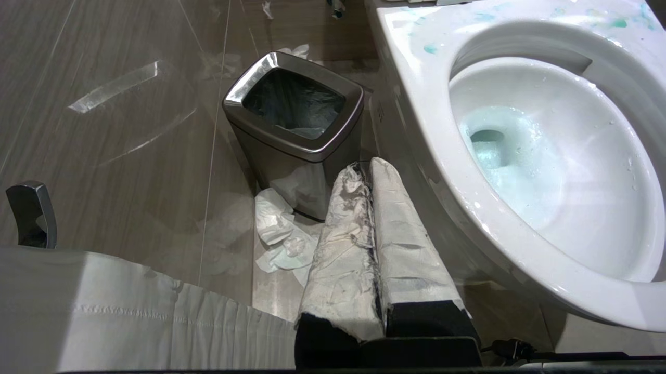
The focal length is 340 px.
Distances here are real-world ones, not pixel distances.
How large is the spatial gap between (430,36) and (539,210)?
32.2cm

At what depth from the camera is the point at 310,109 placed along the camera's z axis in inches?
28.90

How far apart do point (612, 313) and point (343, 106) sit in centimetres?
50.7

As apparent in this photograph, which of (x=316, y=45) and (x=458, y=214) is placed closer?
(x=458, y=214)

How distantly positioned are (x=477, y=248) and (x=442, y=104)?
0.194 m

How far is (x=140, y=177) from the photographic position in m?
0.387

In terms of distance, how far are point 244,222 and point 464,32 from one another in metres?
0.562

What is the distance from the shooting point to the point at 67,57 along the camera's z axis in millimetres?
301

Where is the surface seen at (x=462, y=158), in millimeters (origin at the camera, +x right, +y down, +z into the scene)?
(159, -44, 414)

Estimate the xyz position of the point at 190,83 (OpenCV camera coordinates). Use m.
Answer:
(-0.227, -0.179, 0.543)

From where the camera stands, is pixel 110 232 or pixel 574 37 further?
pixel 574 37

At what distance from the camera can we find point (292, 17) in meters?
0.968

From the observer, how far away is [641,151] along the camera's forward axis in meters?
0.482

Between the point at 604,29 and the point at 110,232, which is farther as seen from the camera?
the point at 604,29

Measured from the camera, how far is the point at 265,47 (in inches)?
41.42

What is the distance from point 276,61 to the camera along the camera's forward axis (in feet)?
2.225

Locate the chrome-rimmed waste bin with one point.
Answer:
[294, 137]

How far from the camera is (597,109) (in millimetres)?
537
